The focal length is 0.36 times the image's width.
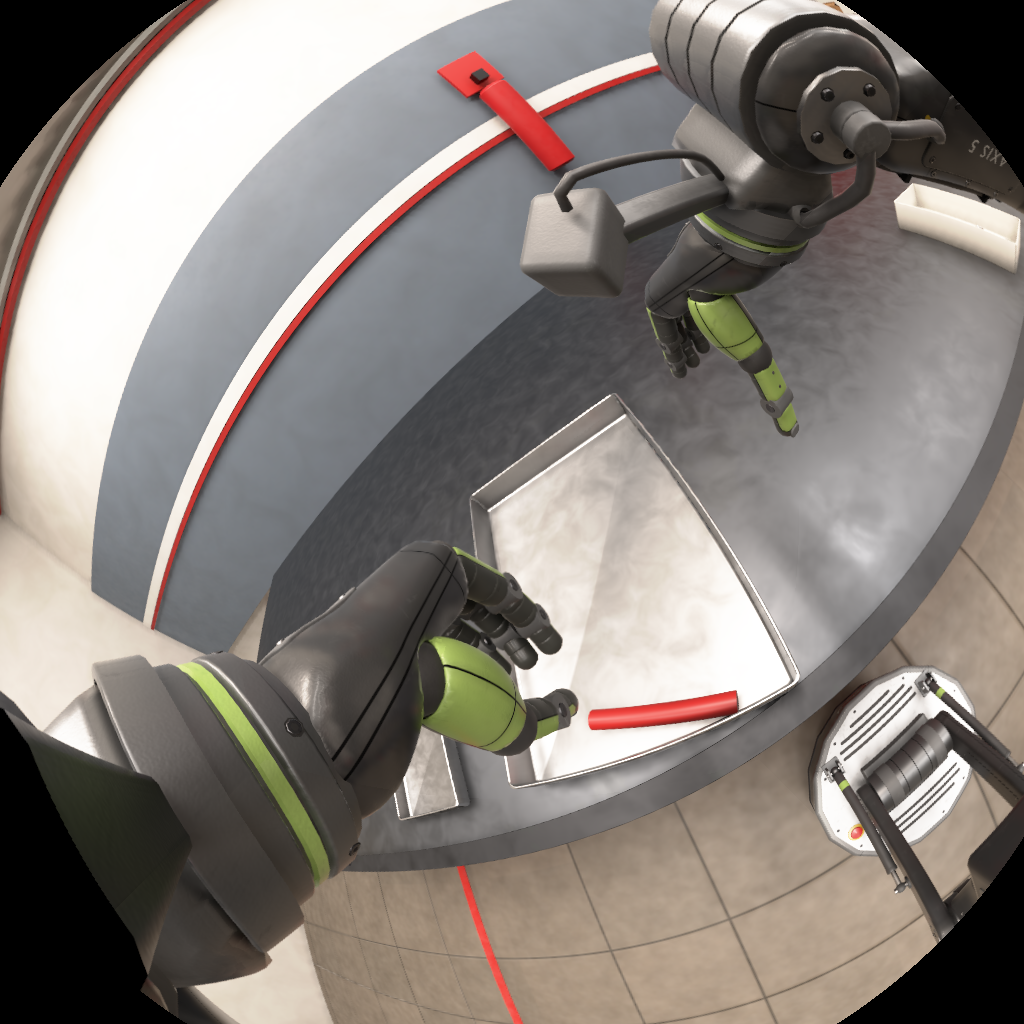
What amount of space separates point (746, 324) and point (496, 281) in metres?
1.74

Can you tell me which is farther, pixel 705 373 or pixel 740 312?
pixel 705 373

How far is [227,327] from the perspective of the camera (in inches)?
48.80

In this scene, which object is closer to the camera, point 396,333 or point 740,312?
point 740,312

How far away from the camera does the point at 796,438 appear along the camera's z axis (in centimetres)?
41.1

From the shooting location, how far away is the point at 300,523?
2038 mm

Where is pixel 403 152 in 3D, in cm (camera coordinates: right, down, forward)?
(-48.3, -159.9, 101.0)

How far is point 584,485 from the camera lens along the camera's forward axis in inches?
25.26

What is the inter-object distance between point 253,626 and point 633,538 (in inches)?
130.96

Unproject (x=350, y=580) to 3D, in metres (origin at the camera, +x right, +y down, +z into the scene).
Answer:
(-0.515, 0.219, 1.076)

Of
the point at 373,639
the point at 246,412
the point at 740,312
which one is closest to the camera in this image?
the point at 373,639

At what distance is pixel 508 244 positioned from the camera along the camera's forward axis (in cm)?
143.2

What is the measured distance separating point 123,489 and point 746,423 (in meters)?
3.06

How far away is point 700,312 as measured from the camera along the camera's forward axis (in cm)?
15.4

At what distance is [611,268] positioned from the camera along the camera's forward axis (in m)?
0.07

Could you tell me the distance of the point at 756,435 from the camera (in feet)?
1.51

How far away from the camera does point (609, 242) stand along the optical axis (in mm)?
70

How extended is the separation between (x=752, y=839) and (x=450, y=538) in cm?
132.3

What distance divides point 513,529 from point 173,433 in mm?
2103

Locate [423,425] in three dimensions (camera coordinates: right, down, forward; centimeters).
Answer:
(-33.5, -32.7, 132.9)

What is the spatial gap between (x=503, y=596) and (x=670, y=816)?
1304 millimetres

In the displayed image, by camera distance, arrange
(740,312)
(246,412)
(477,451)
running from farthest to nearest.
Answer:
(246,412) → (477,451) → (740,312)

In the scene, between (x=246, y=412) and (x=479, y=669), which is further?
(x=246, y=412)
